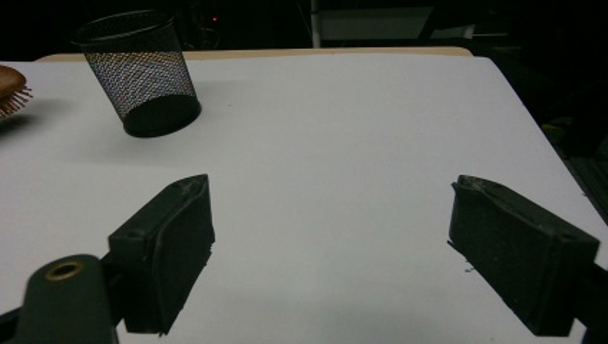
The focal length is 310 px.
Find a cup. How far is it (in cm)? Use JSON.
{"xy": [128, 40], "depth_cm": 25.6}
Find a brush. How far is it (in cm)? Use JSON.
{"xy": [16, 95], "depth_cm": 34.9}
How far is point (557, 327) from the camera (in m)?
0.068
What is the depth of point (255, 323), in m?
0.163
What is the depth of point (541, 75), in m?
0.837
